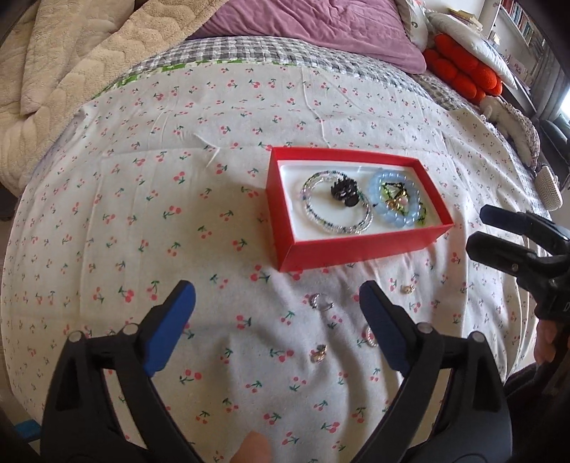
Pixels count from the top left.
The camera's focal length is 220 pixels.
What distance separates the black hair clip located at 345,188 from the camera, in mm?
approx. 175 millimetres
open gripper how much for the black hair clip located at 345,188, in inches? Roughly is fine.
approx. 1 inch
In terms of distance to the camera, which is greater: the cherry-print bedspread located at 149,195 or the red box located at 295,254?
the cherry-print bedspread
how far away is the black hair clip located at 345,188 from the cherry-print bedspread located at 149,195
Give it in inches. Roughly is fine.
approx. 7 inches
